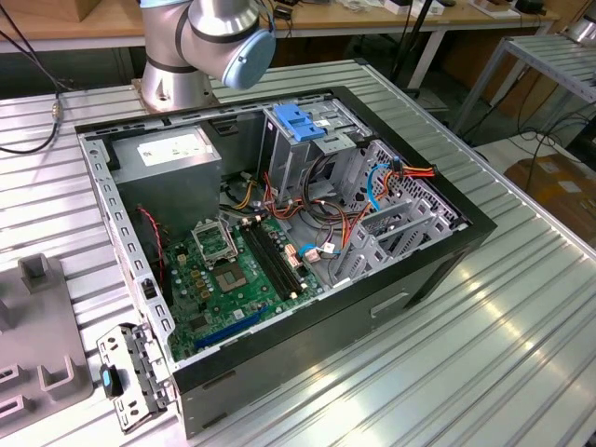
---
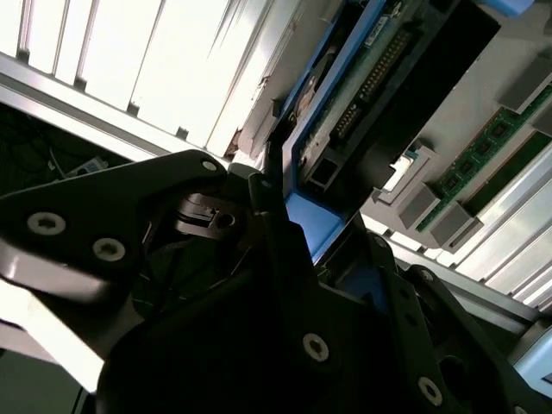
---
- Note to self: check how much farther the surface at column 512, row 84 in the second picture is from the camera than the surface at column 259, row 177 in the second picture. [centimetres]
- 11.3 centimetres
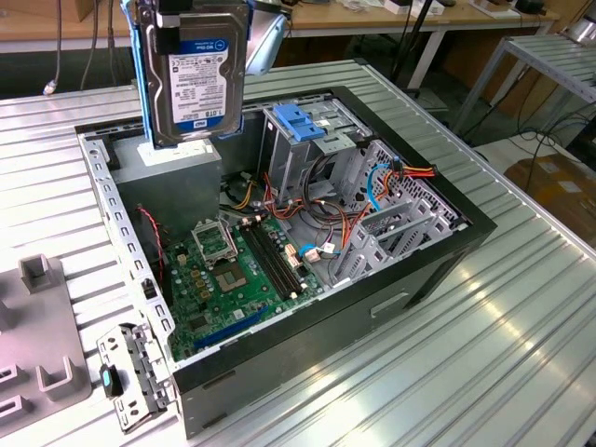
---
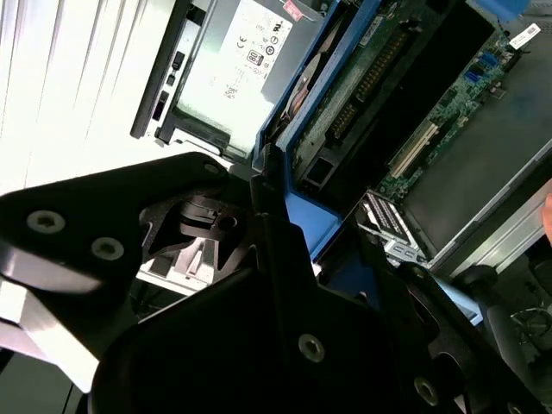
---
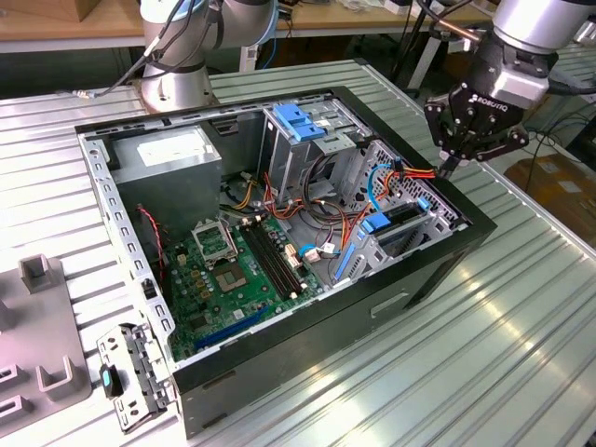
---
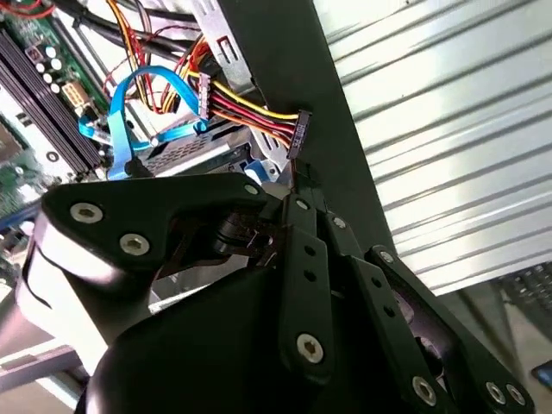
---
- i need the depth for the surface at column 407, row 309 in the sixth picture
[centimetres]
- 11.0 centimetres
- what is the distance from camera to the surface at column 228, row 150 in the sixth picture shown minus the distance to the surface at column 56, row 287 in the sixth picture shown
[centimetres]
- 13.2 centimetres
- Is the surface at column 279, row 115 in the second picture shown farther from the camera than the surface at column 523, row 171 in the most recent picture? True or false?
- False
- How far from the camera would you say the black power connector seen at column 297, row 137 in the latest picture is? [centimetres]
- 15.6 centimetres
